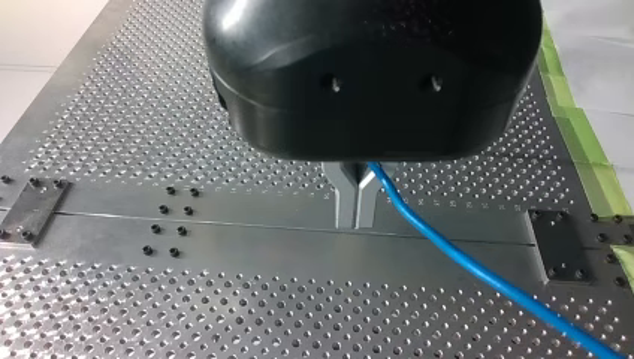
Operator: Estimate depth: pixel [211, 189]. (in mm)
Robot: About 580mm
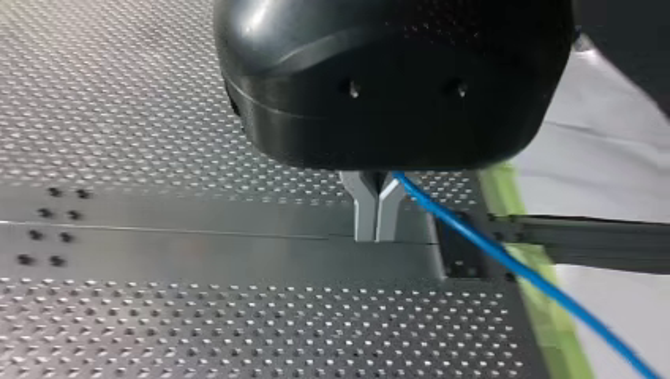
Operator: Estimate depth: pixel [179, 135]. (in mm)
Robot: About 634mm
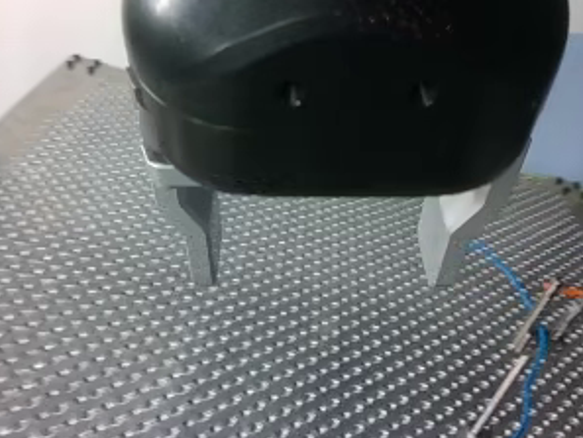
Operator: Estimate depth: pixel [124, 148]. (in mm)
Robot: About 728mm
